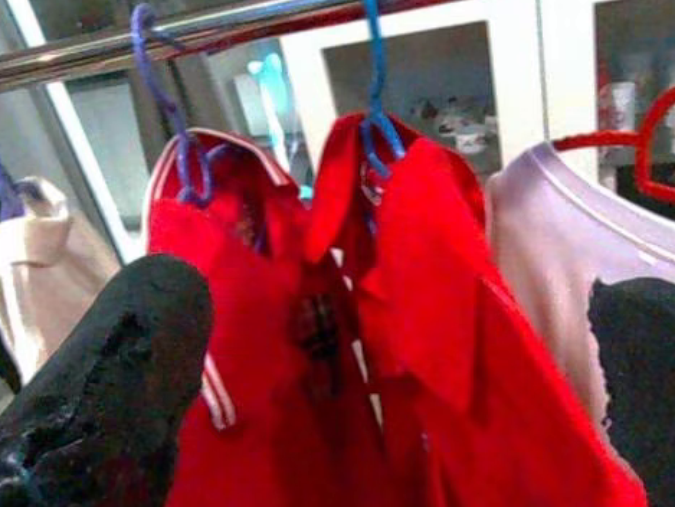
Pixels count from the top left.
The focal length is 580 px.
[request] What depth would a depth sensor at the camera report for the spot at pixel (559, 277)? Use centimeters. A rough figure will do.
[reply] 36
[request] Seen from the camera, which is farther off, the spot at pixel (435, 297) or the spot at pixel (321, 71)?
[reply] spot at pixel (321, 71)
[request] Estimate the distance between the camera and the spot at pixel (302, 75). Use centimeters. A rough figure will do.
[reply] 83
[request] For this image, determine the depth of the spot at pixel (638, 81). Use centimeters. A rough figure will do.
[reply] 76
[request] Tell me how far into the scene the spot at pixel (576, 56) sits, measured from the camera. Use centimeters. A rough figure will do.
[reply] 69
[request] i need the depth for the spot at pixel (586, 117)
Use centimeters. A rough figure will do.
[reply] 72
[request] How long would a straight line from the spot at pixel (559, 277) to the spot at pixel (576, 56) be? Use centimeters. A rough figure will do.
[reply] 44
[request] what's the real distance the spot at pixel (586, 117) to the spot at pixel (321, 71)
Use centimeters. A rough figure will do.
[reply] 36
